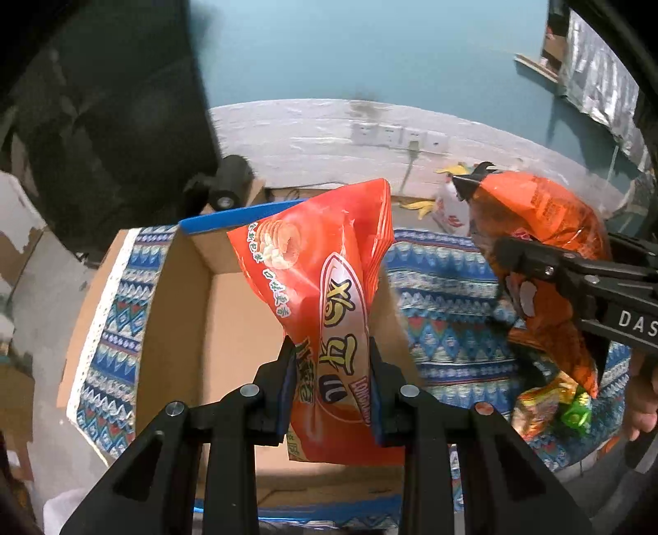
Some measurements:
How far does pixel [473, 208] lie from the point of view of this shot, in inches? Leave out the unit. 4.5
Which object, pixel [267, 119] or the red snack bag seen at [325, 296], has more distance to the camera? pixel [267, 119]
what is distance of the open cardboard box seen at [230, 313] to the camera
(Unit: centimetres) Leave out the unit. 32.6
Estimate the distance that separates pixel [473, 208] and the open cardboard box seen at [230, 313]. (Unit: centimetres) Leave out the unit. 30.9
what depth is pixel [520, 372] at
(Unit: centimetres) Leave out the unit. 27.1
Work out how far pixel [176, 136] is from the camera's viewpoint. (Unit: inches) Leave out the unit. 21.9
